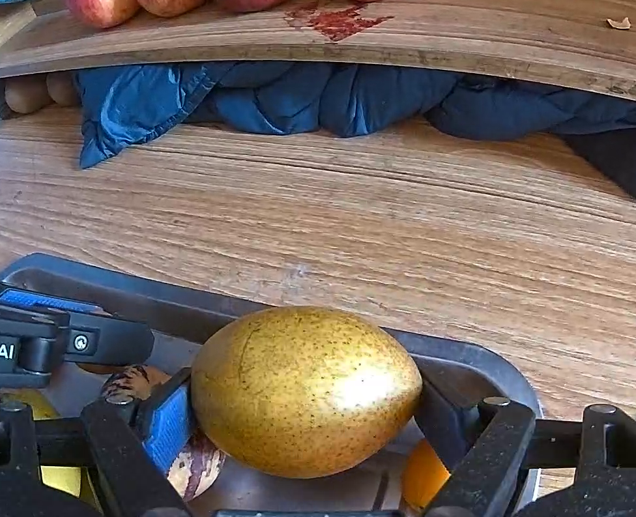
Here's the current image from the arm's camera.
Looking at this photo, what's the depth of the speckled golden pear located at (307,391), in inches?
It's about 4.5 inches away.

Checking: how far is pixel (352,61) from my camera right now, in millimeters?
Roughly 249 millimeters from the viewpoint.

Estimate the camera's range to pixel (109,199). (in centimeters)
Around 30.4 centimeters.

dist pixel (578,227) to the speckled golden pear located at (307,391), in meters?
About 0.180 meters.

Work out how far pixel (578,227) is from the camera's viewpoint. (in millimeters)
It's about 223 millimeters away.

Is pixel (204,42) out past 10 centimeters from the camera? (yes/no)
Yes.

